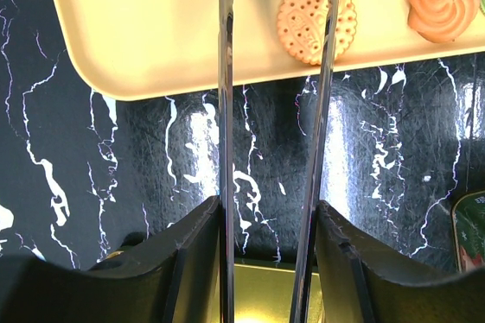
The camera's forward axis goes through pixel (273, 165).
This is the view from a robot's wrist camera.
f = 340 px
How far is the round orange cookie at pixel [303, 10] from the closed-fingertip point along each camera axis (x right, y down, z forward)? Report x, y, z in meters, measured from the fingertips.
(0.020, -0.111, 0.049)
What is the vector from the point where the gripper's fingertips close together to the orange swirl? Camera axes: x right, y down, z forward. Unit: meters.
(0.100, -0.113, 0.043)
